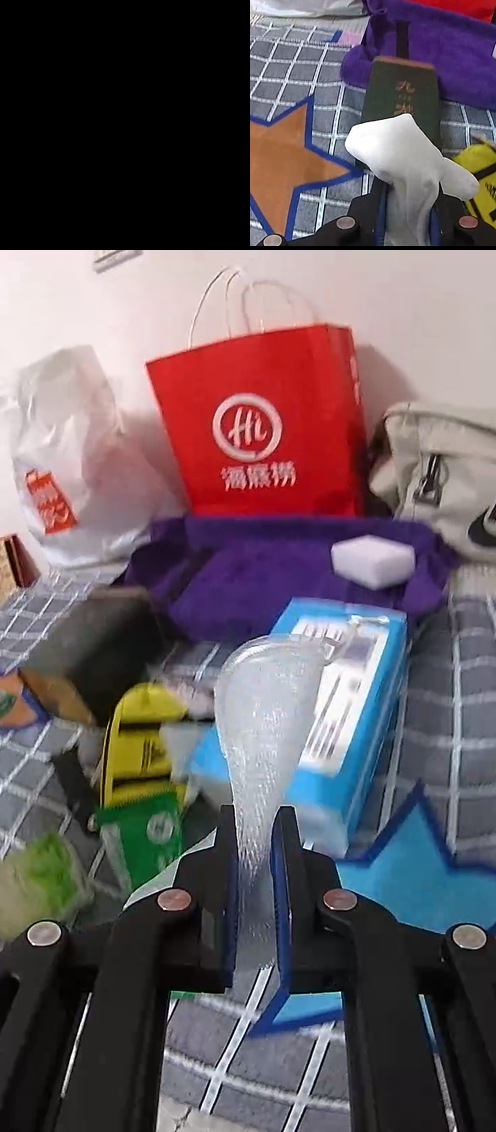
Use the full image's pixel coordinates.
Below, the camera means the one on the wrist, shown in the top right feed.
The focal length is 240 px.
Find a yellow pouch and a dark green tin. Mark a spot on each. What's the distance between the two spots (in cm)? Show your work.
Yellow pouch: pixel (491, 196), depth ≈ 23.9 cm
Dark green tin: pixel (401, 95), depth ≈ 24.4 cm
Offset in the image plane ≈ 14.6 cm
Depth offset = 24.4 − 23.9 = 0.5 cm
Straight-line distance = √(offset in the image plane² + depth offset²) = √(14.6² + 0.5²) = 14.6 cm
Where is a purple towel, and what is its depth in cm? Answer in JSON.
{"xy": [448, 56], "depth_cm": 39.6}
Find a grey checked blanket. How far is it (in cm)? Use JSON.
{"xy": [261, 64], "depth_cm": 30.9}
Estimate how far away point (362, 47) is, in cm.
31.3
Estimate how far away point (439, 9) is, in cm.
43.3
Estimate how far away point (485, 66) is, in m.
0.403
